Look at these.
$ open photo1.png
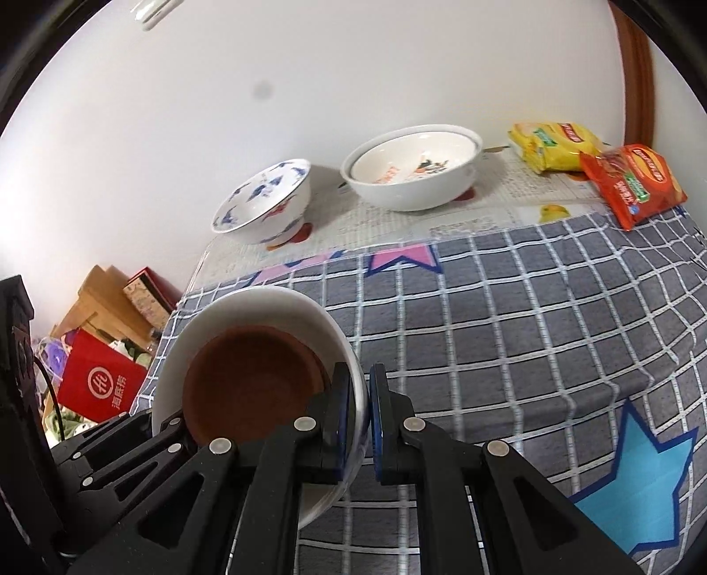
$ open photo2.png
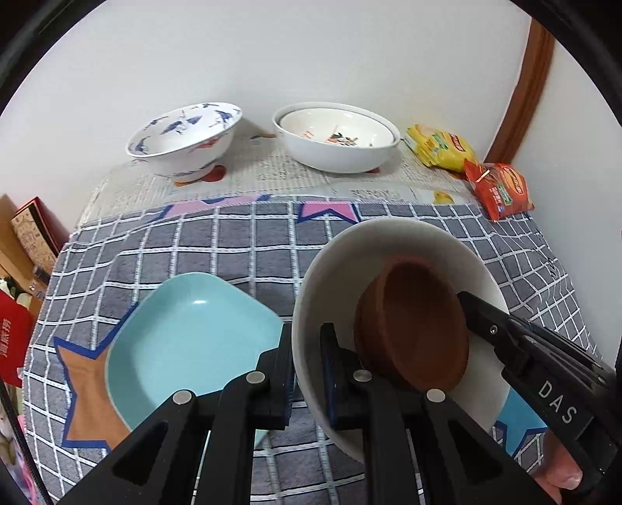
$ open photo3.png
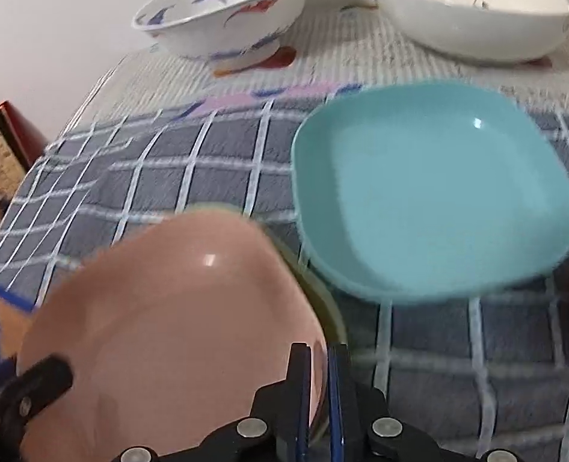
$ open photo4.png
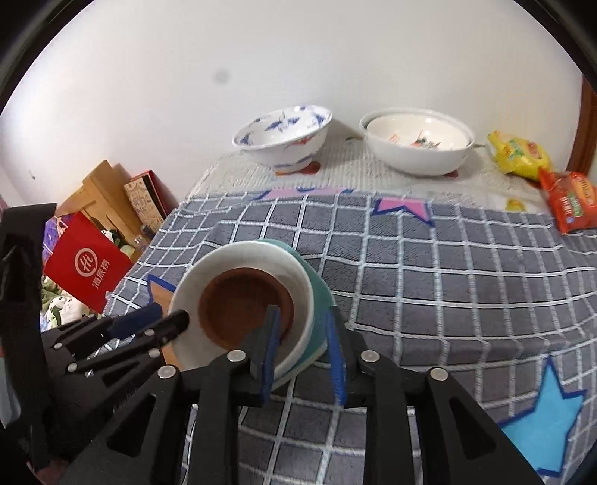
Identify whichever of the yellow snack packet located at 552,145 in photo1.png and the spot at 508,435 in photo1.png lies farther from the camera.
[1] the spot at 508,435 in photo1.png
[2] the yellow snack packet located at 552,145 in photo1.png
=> 2
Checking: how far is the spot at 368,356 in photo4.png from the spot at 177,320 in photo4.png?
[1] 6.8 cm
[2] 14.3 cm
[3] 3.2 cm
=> 2
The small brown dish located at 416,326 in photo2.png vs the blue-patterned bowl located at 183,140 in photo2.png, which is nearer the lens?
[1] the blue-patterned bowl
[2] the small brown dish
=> 2
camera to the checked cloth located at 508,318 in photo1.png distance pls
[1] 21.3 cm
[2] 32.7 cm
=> 1
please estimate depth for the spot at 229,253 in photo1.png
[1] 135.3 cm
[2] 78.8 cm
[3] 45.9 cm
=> 3
